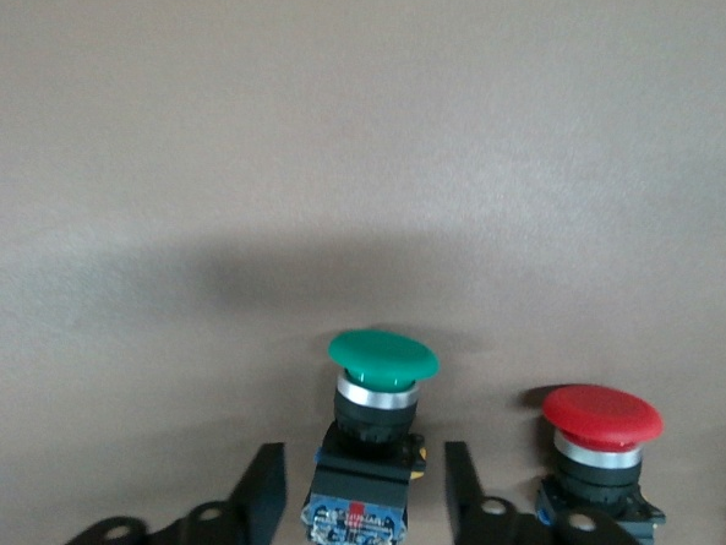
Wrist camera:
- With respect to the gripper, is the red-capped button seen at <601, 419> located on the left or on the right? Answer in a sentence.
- To line up with the red-capped button seen at <601, 419>, the gripper must shift right.
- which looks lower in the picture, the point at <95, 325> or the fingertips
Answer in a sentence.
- In the picture, the fingertips appear lower than the point at <95, 325>.
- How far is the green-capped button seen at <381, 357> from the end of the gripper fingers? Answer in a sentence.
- The gap between the jaw tips and the green-capped button seen at <381, 357> is about 4.0 centimeters.
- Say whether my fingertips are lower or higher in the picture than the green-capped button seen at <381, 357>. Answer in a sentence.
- The fingertips are lower in the picture.
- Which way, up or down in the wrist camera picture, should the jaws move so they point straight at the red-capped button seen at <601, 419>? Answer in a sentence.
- To point straight at the red-capped button seen at <601, 419>, the robot's hand shifts in its camera picture up.
